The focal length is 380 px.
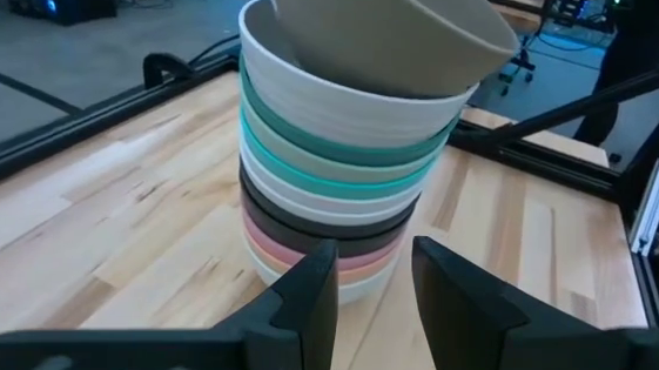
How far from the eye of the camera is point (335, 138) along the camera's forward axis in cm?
20.4

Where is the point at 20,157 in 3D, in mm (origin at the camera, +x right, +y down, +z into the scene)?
(-370, -32, 460)

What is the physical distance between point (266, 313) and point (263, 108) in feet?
0.55

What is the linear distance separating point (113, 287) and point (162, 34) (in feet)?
10.86

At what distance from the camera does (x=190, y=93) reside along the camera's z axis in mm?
668

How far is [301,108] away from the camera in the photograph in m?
0.20

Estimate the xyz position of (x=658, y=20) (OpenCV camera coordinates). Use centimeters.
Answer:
(150.9, -75.5, 169.9)

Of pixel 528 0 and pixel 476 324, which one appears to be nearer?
pixel 476 324

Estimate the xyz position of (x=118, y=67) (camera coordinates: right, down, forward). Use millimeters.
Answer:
(-1426, -793, 2590)

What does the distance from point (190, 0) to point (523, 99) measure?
3377 mm

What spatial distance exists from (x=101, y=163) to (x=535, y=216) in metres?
0.59

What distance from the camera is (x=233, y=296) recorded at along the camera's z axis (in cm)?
36.7

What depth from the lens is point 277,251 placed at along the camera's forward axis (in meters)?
0.29

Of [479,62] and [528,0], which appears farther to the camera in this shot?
[528,0]

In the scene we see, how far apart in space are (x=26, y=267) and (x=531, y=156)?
693 mm

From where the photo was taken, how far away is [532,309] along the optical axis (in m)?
0.06

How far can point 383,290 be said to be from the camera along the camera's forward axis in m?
0.40

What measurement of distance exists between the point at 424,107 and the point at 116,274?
0.33m

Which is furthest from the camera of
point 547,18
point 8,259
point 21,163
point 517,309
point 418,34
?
point 547,18

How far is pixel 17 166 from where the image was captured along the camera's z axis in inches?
17.98

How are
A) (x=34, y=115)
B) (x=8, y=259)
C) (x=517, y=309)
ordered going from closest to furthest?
(x=517, y=309), (x=8, y=259), (x=34, y=115)

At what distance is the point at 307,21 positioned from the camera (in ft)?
0.59

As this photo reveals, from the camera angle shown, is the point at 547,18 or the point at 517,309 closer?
the point at 517,309
